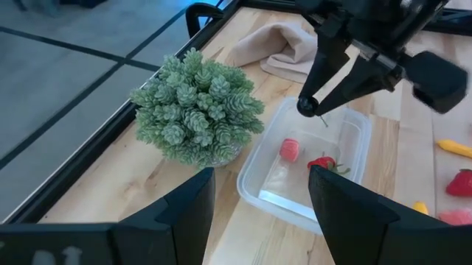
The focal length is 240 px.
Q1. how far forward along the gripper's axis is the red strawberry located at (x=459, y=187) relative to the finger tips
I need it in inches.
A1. 6 in.

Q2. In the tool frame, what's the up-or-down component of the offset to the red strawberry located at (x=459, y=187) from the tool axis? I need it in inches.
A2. 4 in down.

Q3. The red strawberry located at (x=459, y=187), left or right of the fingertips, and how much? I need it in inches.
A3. 10 in to the right.

